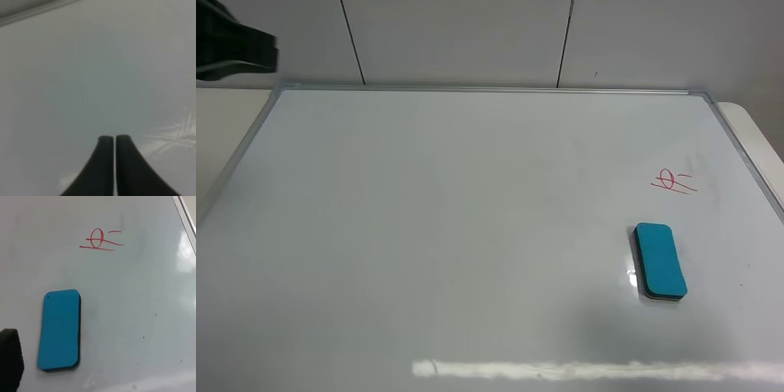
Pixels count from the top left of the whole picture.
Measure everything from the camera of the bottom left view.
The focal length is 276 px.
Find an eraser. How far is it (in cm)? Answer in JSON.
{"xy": [60, 329], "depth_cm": 37.3}
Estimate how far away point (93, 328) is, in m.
0.384
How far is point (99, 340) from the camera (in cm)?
37.2
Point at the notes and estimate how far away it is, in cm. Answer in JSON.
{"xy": [100, 239], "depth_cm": 48.7}
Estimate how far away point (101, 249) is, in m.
0.473
